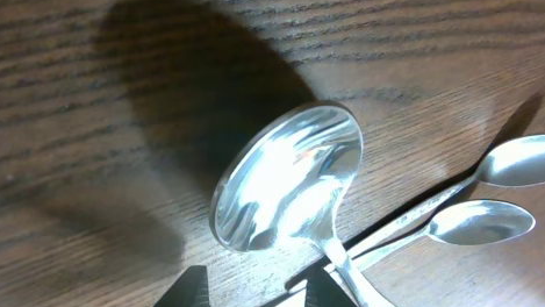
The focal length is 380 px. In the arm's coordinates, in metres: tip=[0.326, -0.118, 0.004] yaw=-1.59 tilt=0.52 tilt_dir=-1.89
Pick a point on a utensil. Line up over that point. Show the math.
Utensil: at (251, 207)
Going straight down, the gripper lands at: (229, 250)
Error right in the picture ≈ 0.004 m
Error up in the picture ≈ 0.020 m
Picture right, in the arm's axes = (cos(yaw), sin(yaw)) = (cos(-1.59), sin(-1.59)) = (-0.019, -1.000)
Picture up, in the arm's axes = (-sin(yaw), cos(yaw)) = (1.000, -0.019)
Move = error right * picture right + error up * picture up = 0.004 * (-0.019, -1.000) + 0.020 * (1.000, -0.019) = (0.020, -0.004) m
New position = tip + move = (0.326, -0.118) + (0.020, -0.004) = (0.346, -0.122) m
Distance to move = sqrt(0.020^2 + (-0.004)^2) = 0.02040 m
Lined up to begin with (within 0.02 m)? 0.02040 >= 0.02, so no
